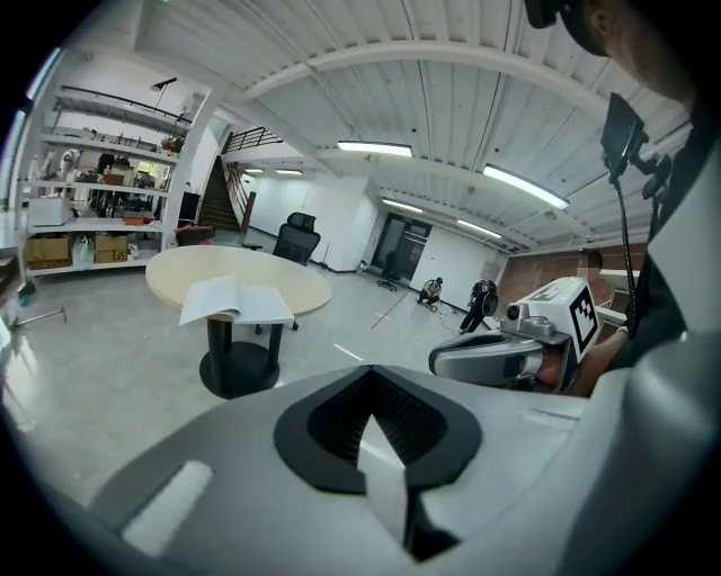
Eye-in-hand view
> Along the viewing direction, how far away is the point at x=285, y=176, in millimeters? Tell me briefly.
The point at x=285, y=176 sits 4784 mm from the camera.
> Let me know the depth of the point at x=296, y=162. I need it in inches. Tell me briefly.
The distance from the camera to the point at x=296, y=162 is 170.2 in.
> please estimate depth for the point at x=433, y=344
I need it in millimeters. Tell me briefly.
The point at x=433, y=344 is at a depth of 2479 mm.
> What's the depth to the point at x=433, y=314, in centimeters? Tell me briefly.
From the lens, the point at x=433, y=314 is about 416.1 cm away.
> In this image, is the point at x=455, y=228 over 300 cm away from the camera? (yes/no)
Yes
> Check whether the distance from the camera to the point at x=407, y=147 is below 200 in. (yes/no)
Yes
